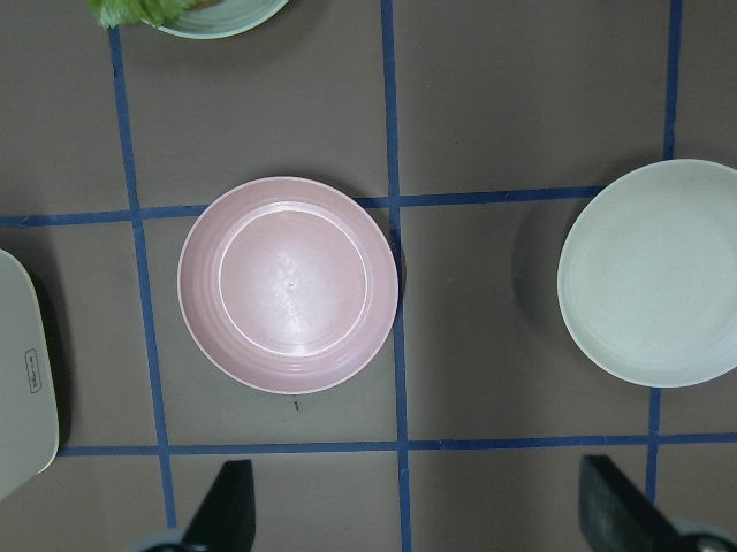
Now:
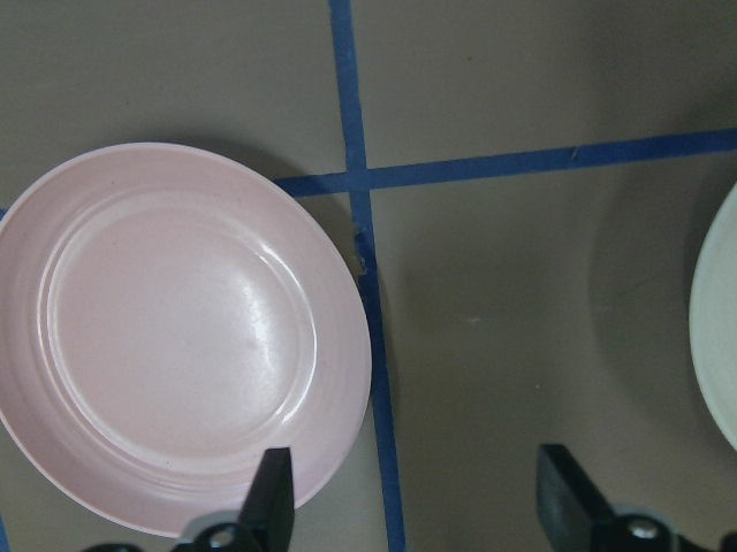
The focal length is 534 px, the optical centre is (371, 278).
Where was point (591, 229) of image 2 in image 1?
[513, 233]
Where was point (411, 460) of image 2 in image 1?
[413, 357]
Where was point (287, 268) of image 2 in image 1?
[353, 246]
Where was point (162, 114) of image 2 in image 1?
[291, 160]
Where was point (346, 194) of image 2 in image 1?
[387, 208]
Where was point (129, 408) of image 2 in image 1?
[254, 322]
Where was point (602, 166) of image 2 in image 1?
[520, 201]
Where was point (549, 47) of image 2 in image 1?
[496, 141]
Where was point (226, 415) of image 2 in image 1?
[311, 328]
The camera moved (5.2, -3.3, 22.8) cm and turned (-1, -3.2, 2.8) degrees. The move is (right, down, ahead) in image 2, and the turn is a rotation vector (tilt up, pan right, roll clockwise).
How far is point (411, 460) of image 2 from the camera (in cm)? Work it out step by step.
Match in image 1: (413, 357)
Lens distortion: small
Without the rotation = (413, 357) rotated by (1, 3.2, -2.8) degrees = (447, 345)
Disparity in y = 345 - 460 = -115 px
Pixels from centre = 345 - 278 = 67 px
Depth = (focal length * move down - pixels from centre * move ahead) / disparity = (534 * (-3.3) - 67 * 22.8) / (-115) = (-1762.2 - 1527.6) / (-115) = -3289.8 / (-115) = 28.6 cm
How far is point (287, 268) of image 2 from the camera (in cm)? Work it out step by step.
Match in image 1: (353, 246)
Lens distortion: small
Without the rotation = (353, 246) rotated by (1, 3.2, -2.8) degrees = (381, 237)
Disparity in x = 381 - 287 = 94 px
Pixels from centre = 381 - 371 = 10 px
Depth = (focal length * move right - pixels from centre * move ahead) / disparity = (534 * 5.2 - 10 * 22.8) / 94 = (2776.8 - 228) / 94 = 2548.8 / 94 = 27.1 cm
